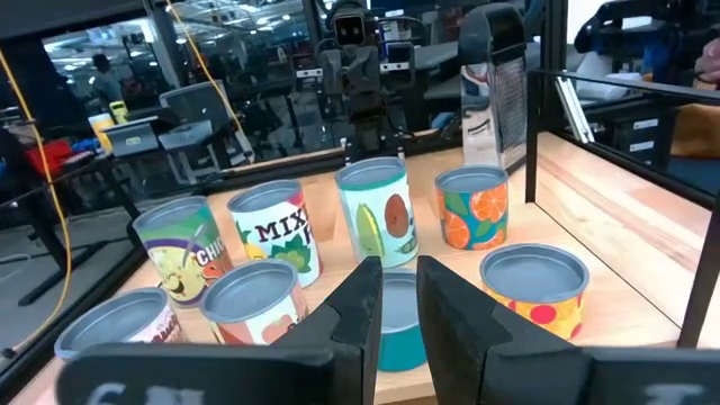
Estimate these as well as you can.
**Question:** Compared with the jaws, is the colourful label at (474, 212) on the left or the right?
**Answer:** right

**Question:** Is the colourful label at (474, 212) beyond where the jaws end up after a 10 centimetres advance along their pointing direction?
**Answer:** yes

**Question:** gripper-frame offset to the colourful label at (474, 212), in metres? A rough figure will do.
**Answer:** right 0.08 metres, down 0.05 metres, forward 0.19 metres

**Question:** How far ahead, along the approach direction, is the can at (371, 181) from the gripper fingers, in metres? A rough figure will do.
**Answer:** 0.21 metres

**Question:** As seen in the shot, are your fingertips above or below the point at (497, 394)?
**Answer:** above

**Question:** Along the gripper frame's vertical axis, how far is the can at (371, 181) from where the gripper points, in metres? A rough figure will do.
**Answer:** down 0.03 metres

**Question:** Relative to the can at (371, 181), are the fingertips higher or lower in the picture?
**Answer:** lower

